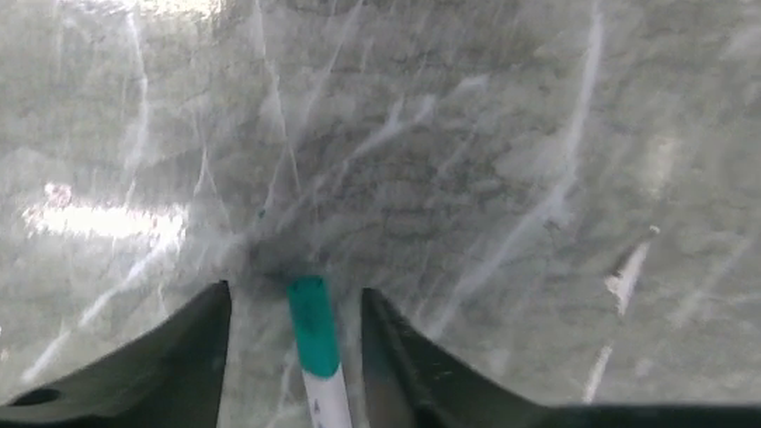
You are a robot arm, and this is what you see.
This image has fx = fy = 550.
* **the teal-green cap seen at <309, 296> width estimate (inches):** 0.5
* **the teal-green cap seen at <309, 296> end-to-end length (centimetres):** 3.3
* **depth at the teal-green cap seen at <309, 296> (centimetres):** 16.6
